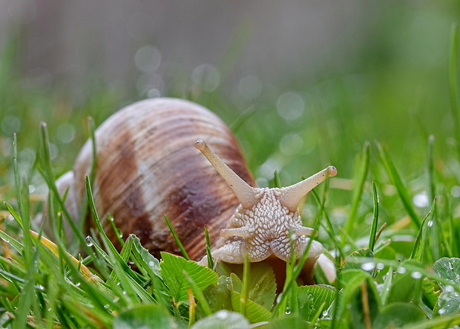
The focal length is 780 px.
### distance the point at [259, 220] and the grass blade near [358, 188]
Answer in centimetres. A rough figure will do. Reply in plain English.
A straight line from the point at [259, 220] to the grass blade near [358, 188] would be 2 centimeters long.

### what depth is the snail shell near [159, 174] at
Answer in centimetres. A rough figure will do. Reply in plain English.
From the viewpoint of this photo, the snail shell near [159, 174] is 15 centimeters away.

### camera to the grass blade near [358, 188] distance pls
Answer in centimetres. A rough figure will do. Reply in plain English.
The camera sees the grass blade near [358, 188] at a depth of 15 centimeters.

### Compute the depth of the point at [154, 185] in camera coordinates. Answer in centimetres. A rough figure will do. Reply in plain English.
By my estimate, the point at [154, 185] is 15 centimeters from the camera.

